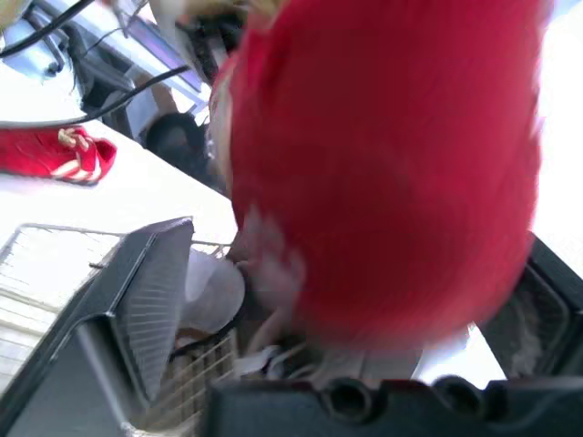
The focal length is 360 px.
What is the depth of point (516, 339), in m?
0.072
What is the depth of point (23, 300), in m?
0.321
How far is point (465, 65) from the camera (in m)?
0.065
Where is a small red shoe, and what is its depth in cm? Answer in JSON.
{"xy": [66, 155], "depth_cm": 45.8}
